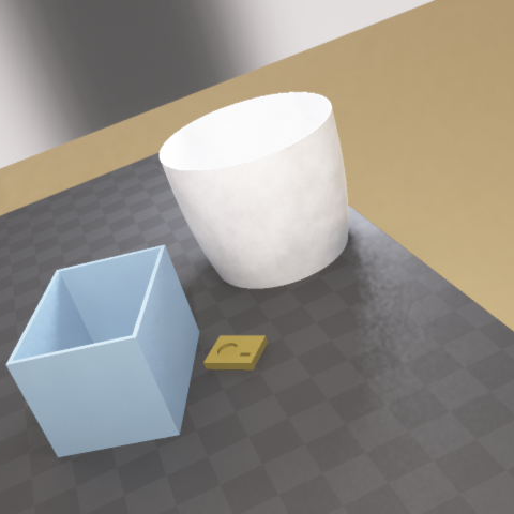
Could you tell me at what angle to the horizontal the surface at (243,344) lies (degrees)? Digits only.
1
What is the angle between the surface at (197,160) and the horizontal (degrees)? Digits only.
88
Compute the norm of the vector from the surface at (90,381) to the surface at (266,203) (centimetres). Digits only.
32.6
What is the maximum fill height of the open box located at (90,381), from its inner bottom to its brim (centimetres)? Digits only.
13.6
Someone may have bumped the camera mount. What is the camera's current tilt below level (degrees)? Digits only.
28
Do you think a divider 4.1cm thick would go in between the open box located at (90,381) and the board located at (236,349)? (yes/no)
No.
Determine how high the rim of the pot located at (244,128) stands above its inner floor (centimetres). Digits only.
19.9
